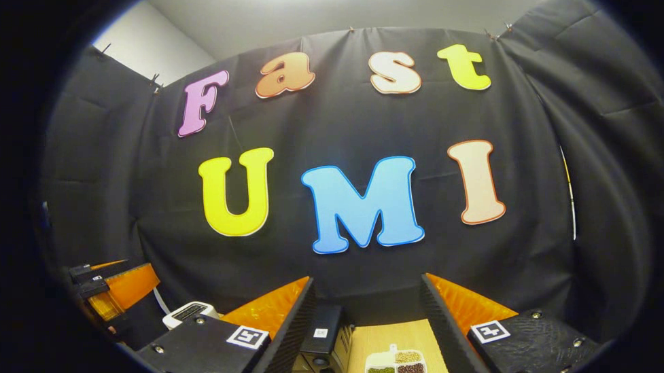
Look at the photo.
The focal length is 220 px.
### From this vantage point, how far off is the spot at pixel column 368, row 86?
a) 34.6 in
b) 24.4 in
b)

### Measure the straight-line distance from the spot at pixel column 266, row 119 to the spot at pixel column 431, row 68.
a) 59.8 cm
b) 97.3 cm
a)

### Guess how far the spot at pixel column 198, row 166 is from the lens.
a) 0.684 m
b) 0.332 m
a)

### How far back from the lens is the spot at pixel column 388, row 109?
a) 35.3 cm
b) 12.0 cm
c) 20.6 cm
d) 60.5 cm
d)

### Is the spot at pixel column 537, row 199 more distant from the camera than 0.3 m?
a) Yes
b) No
a)

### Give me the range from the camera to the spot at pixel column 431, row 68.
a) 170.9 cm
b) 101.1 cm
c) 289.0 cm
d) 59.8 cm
d)

